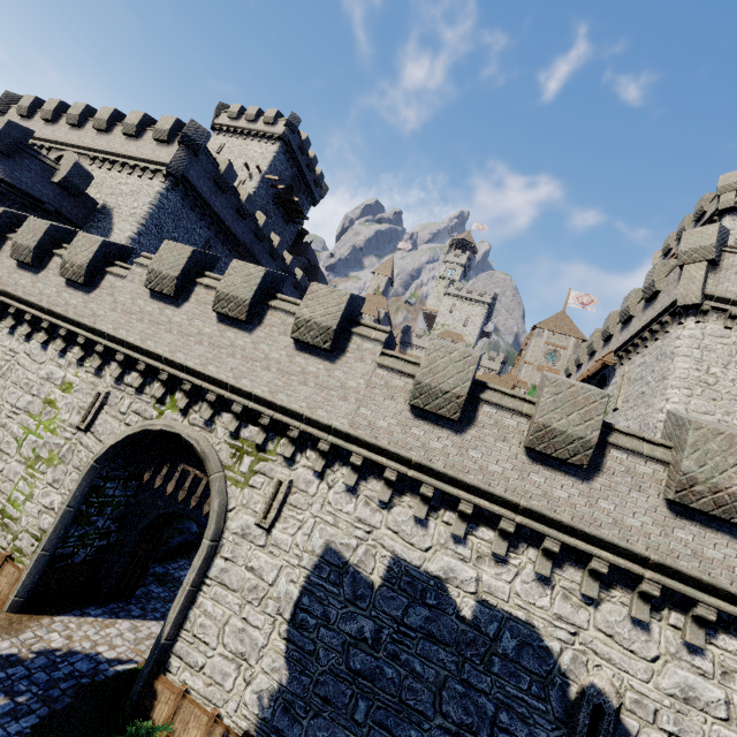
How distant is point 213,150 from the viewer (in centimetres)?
4269

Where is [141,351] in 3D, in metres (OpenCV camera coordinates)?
(-7.58, -0.56, 12.29)

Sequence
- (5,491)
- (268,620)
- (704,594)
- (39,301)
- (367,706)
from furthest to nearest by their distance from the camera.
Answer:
(39,301)
(5,491)
(268,620)
(367,706)
(704,594)

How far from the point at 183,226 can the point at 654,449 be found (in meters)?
29.5

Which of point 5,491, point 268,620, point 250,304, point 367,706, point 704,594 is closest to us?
point 704,594

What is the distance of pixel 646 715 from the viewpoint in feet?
24.5

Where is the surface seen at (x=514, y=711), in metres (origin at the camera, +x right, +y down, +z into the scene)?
(3.13, 7.35, 7.91)

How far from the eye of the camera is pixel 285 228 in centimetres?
4619

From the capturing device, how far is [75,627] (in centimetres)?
1120

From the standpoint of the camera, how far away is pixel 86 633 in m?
11.1

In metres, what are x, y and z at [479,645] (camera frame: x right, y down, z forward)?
(2.53, 6.30, 8.38)

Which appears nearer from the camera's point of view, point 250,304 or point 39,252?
point 250,304

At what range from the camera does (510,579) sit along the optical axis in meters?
8.65

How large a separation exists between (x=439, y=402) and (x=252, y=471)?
18.8ft

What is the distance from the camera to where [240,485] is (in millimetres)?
10641

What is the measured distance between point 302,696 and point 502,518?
20.9ft

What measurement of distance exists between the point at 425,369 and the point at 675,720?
8709 mm

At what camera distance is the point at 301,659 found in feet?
29.6

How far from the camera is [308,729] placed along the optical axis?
855cm

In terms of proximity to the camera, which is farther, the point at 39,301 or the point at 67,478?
the point at 39,301

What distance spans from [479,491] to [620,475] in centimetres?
315

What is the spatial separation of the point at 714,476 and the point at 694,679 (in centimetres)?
414

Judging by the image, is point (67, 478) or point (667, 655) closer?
point (667, 655)
